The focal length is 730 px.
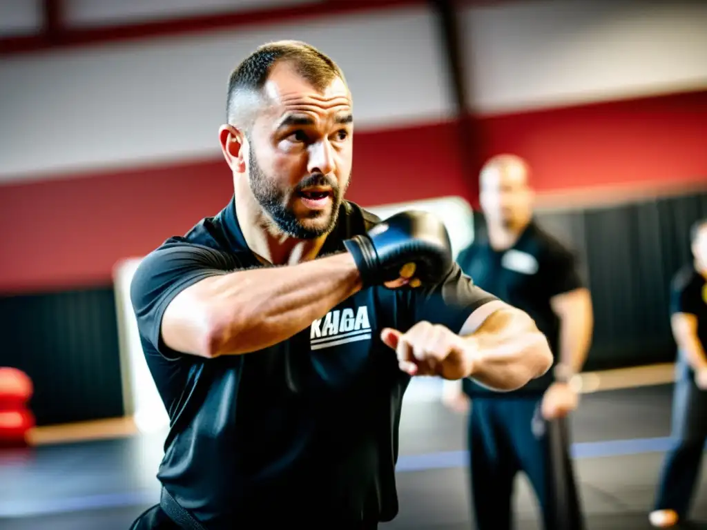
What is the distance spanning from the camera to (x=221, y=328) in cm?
103

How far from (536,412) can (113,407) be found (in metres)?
5.94

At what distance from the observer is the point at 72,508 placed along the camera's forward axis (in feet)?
14.4

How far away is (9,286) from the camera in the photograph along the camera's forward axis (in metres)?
7.29

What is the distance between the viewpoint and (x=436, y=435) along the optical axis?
19.4 ft

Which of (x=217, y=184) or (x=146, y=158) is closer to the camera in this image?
(x=217, y=184)

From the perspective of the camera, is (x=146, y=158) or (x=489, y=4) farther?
(x=489, y=4)

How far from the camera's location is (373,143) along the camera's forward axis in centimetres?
681

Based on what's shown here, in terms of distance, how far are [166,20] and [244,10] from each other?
0.81m

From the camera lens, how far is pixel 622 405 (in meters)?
6.48

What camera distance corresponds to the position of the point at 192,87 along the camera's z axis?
4395 mm

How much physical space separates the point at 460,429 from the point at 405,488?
6.29 ft

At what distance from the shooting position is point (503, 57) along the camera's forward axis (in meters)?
7.46

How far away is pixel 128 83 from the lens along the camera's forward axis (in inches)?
221

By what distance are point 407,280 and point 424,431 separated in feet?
17.1

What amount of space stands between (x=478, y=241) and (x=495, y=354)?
168 centimetres

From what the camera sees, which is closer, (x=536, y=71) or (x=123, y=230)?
(x=123, y=230)

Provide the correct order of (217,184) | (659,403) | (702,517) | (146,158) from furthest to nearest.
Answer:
(659,403) > (146,158) > (217,184) > (702,517)

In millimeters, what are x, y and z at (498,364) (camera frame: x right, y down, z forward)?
(236, 163, 1190)

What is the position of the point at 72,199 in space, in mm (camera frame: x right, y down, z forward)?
(-2760, -648, 7184)

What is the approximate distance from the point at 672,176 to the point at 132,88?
548cm

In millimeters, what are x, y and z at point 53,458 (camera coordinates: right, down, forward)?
(-2577, 1663, 6273)

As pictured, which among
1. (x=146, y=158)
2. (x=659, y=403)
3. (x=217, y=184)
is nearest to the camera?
(x=217, y=184)
